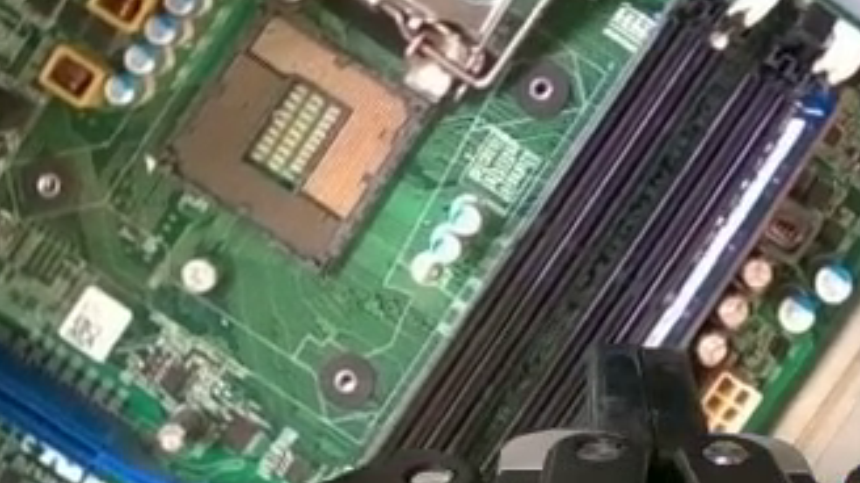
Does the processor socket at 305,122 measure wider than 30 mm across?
yes
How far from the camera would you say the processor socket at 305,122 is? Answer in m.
Somewhere near 0.217 m.
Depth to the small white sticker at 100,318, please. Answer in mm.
I'd estimate 218 mm.
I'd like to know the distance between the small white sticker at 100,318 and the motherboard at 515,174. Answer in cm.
approx 9.3 cm
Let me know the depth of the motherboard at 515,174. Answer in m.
Estimated at 0.219 m.
